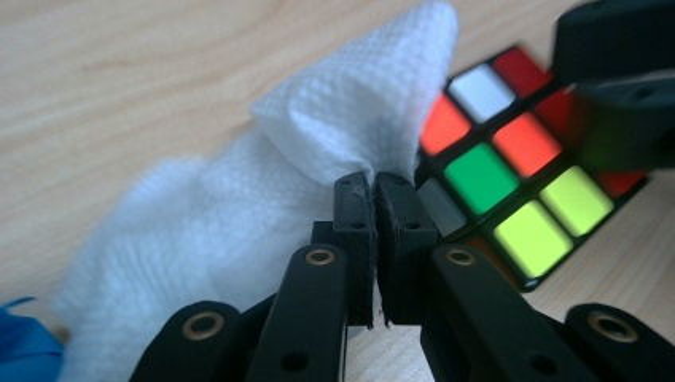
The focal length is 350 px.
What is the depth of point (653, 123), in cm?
7.3
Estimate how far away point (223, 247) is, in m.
0.112
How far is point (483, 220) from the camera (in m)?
0.083
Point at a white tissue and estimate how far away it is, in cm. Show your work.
Pixel: (238, 215)
Edge pixels: (67, 327), (445, 75)
Span in pixels = sqrt((445 - 67)**2 + (327 - 75)**2) = 454 px
Actual span ~ 13.8 cm
Distance = focal length * actual span / span in pixels = 350 * 13.8 / 454 = 10.6 cm
